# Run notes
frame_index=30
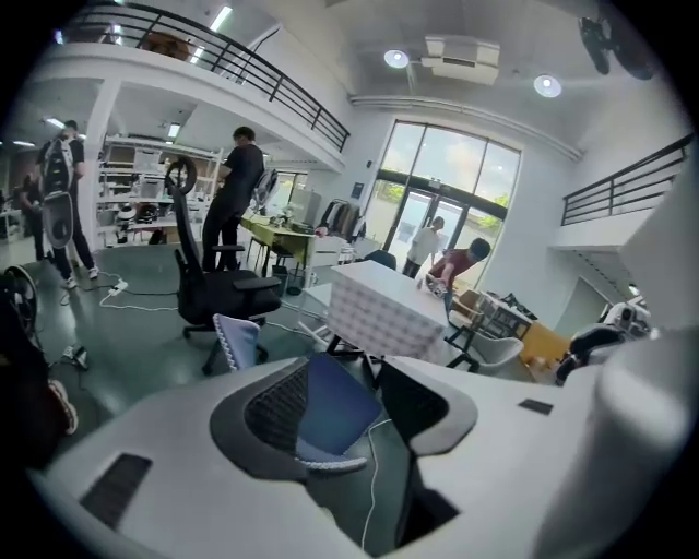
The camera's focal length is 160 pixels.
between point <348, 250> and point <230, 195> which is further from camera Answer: Point <348, 250>.
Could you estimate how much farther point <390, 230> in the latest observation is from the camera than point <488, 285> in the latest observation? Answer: 1.24m.
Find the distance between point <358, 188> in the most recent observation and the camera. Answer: 4.20m.
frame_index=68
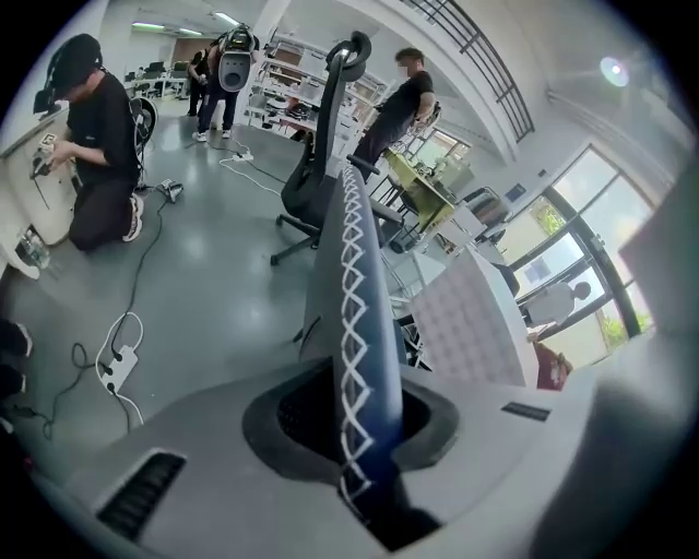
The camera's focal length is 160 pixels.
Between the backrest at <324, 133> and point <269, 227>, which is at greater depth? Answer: Point <269, 227>.
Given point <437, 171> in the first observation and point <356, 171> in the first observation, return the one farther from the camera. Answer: Point <356, 171> in the first observation.
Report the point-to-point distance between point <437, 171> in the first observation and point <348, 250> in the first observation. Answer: 3.05m.
